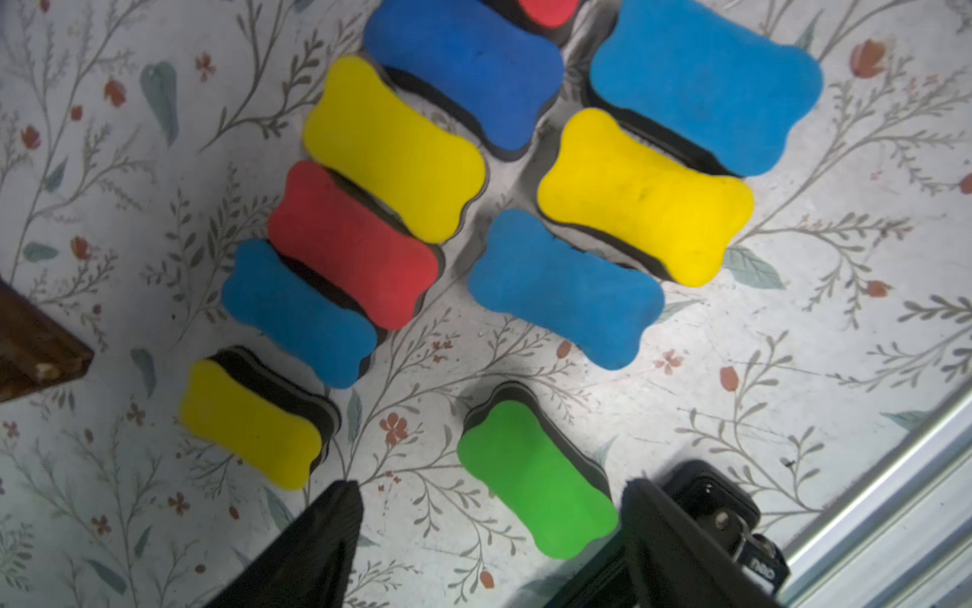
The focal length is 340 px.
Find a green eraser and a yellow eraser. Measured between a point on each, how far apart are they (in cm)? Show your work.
Green eraser: pixel (514, 450), depth ≈ 14.6 cm
Yellow eraser: pixel (615, 188), depth ≈ 11.8 cm
Gap in the image plane ≈ 10.2 cm
Depth gap = 14.6 − 11.8 = 2.8 cm
Total distance = √(gap in the image plane² + depth gap²) = √(10.2² + 2.8²) = 10.6 cm
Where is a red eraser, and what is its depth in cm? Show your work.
Position in the image: (379, 264)
Edge pixels: (283, 196), (420, 299)
Apparent size = √((420 − 283)² + (299 − 196)²) = 171 px
Actual size ≈ 6.6 cm
Depth = focal length × actual size / apparent size = 340 × 6.6 / 171 = 13.1 cm
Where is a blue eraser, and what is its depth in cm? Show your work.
Position in the image: (555, 286)
Edge pixels: (486, 249), (643, 331)
Apparent size = √((643 − 486)² + (331 − 249)²) = 177 px
Actual size ≈ 6.6 cm
Depth = focal length × actual size / apparent size = 340 × 6.6 / 177 = 12.7 cm
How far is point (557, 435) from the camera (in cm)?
15.2
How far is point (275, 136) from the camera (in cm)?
15.3
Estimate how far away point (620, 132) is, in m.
0.115
